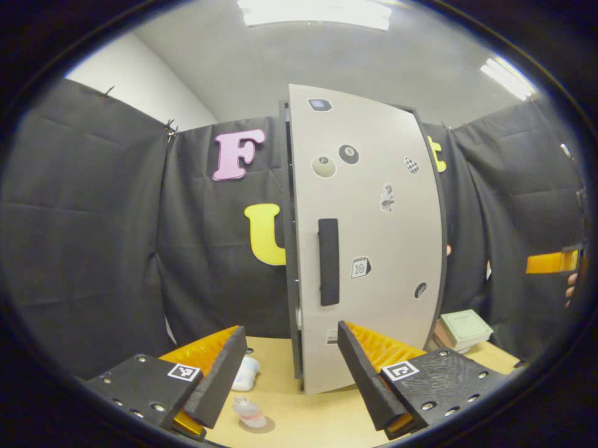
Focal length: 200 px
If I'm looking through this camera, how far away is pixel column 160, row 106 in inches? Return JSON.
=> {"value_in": 46.4}
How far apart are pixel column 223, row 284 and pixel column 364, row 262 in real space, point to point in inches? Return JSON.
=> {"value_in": 28.6}
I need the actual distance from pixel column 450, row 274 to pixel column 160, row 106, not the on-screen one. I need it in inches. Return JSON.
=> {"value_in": 102.0}
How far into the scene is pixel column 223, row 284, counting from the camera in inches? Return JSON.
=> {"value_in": 33.4}
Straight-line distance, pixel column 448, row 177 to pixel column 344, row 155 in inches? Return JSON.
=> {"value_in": 36.5}
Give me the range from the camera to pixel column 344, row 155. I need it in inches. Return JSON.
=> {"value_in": 14.4}
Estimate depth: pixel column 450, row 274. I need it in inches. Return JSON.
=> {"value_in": 30.7}
